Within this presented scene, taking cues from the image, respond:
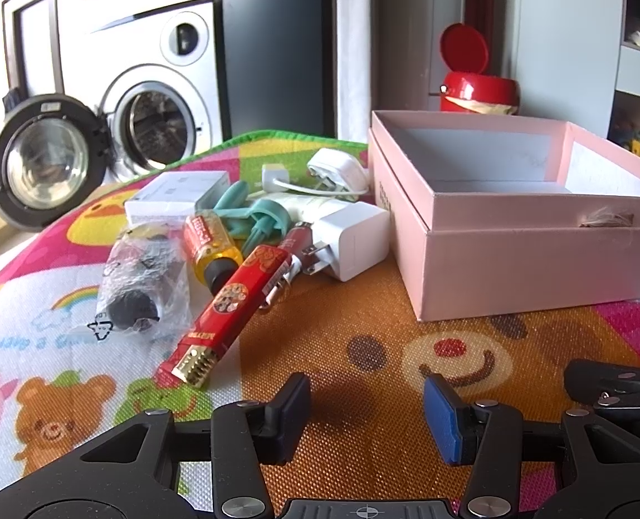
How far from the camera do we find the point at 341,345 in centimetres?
19.4

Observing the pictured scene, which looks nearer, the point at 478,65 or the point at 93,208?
the point at 93,208

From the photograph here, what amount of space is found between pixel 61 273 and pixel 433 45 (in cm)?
134.3

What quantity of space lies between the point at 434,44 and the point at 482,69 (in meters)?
0.183

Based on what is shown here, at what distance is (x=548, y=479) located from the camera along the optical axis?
11.8cm

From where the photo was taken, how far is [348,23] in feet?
3.438

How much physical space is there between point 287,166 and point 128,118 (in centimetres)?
128.9

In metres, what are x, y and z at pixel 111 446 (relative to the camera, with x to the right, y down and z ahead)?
(-0.046, 0.039, 0.076)

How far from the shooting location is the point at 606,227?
177 mm

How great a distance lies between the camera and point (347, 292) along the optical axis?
0.229 metres

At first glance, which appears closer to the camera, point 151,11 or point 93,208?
point 93,208

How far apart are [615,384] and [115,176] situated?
1.674m

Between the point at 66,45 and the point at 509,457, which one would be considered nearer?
the point at 509,457

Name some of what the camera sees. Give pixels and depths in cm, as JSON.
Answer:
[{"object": "white charger", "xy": [356, 242], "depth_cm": 23.2}, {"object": "mat", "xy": [309, 330], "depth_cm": 20.5}, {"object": "red tube", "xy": [230, 303], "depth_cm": 19.1}]

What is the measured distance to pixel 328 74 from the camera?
115.0cm

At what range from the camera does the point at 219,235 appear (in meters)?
0.239

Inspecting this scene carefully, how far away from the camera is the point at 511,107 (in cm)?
107.3

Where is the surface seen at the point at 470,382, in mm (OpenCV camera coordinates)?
(65, 53, 166)
